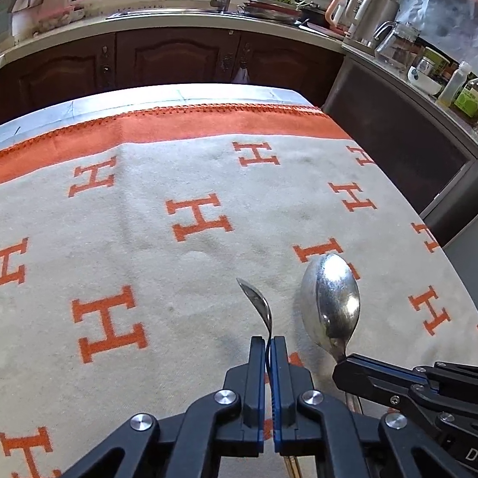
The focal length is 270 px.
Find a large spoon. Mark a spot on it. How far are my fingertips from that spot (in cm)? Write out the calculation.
Where the fingertips would meet: at (260, 347), depth ~ 13.1 cm
Large spoon: at (329, 286), depth ~ 15.5 cm
Ahead = object depth - fingertip depth = 15.5 - 13.1 = 2.4 cm
Right of the fingertips ~ 4.0 cm
Down from the fingertips ~ -3.0 cm
Total distance = sqrt(ahead**2 + right**2 + down**2) = sqrt(2.4**2 + 4.0**2 + (-3.0)**2) = 5.5 cm
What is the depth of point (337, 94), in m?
0.759
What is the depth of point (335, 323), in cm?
14.8
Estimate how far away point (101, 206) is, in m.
0.191
